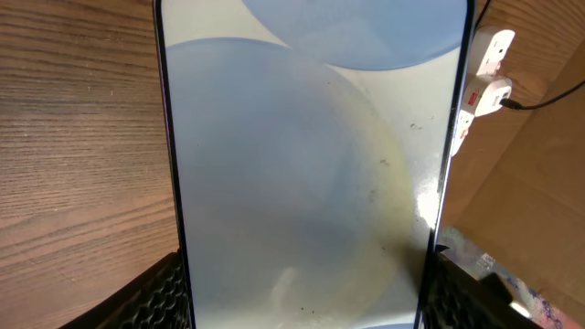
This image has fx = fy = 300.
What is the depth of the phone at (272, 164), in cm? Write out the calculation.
Actual size ≈ 7.2 cm
Edge pixels: (171, 164), (448, 164)
Size in the image = 448 - 171 = 277 px
Distance = focal length × actual size / size in the image = 300 × 7.2 / 277 = 7.8 cm
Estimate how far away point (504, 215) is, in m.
0.77
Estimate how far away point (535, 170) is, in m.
0.70
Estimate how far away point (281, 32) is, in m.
0.07
